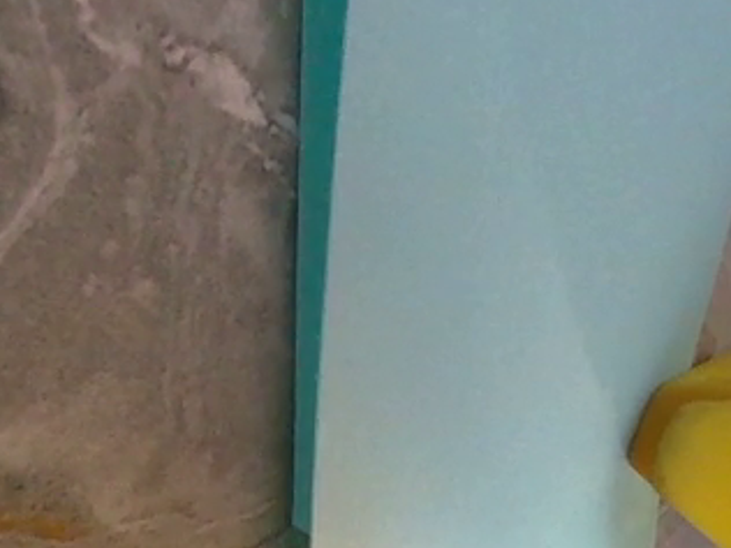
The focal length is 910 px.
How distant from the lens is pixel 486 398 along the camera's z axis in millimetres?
112

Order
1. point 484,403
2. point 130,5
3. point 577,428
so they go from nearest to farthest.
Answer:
1. point 130,5
2. point 484,403
3. point 577,428

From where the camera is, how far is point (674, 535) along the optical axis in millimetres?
186

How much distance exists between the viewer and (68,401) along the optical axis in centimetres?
6.8

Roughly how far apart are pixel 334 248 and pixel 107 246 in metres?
0.023

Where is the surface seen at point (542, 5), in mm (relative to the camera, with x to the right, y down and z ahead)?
(19, -28, 98)

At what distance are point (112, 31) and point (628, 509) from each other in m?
0.130

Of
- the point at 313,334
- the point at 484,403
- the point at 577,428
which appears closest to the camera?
the point at 313,334

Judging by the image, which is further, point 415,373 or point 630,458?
point 630,458

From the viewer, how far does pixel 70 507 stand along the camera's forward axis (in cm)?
7.0

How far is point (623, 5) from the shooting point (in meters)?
0.110

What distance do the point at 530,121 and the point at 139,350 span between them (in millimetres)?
52

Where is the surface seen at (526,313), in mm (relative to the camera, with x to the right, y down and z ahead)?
(20, 5, 113)

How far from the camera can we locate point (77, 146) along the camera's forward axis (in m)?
0.063

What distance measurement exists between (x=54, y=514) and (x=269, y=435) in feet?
0.074

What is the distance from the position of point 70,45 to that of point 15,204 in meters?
0.011

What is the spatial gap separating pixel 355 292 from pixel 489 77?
26 mm

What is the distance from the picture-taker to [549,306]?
0.383ft

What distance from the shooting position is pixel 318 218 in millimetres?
82

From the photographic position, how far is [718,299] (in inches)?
6.54

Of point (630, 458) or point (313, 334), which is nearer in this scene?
point (313, 334)

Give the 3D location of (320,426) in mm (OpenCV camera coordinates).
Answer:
(-4, 15, 88)

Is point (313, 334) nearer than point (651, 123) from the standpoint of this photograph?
Yes
